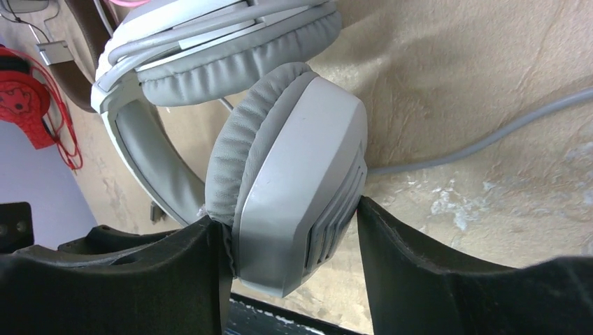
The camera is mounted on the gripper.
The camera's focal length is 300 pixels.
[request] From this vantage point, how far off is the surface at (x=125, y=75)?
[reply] 14.1 cm
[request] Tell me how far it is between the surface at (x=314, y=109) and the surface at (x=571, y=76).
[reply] 10.5 cm
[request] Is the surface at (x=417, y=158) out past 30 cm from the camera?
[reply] no
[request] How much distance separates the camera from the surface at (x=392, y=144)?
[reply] 17.7 cm
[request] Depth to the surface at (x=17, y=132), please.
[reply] 61.3 cm
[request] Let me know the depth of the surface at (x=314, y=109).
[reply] 11.0 cm
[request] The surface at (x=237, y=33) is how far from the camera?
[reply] 12.0 cm
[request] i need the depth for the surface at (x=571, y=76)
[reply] 12.0 cm
